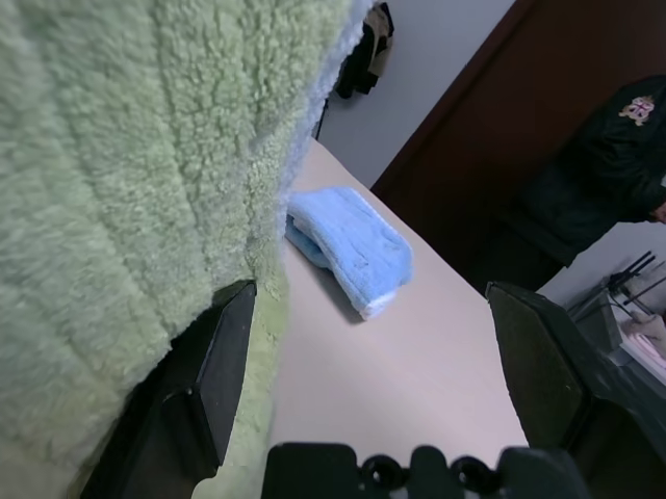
Q1. The spot at (x=637, y=458) — depth (cm)? Answer in a sentence.
A1. The camera sees the spot at (x=637, y=458) at a depth of 6.8 centimetres.

Q2. What is the distance between the camera and the spot at (x=582, y=348) (cm)? Answer in a sentence.
A2. The spot at (x=582, y=348) lies at roughly 8.5 centimetres from the camera.

Q3. Where along the depth axis is the spot at (x=206, y=400), counting from the camera (cm)? Answer in a sentence.
A3. The distance from the camera to the spot at (x=206, y=400) is 7.5 centimetres.

Q4. is the spot at (x=535, y=364) behind the spot at (x=304, y=449) depth-wise
A4. Yep.

Q5. Could you tell me how far apart the spot at (x=199, y=466) and the spot at (x=582, y=348) really are (cm)? Answer in a sentence.
A5. The Euclidean distance from the spot at (x=199, y=466) to the spot at (x=582, y=348) measures 8.2 centimetres.

Q6. Distance of the spot at (x=621, y=432) from the lens (cm)? Answer in a sentence.
A6. The spot at (x=621, y=432) sits 7.1 centimetres from the camera.

Q7. how far away is the spot at (x=199, y=466) from the camera in this shot
(in cm) Answer in a sentence.
A7. The z-distance from the camera to the spot at (x=199, y=466) is 8.1 centimetres.

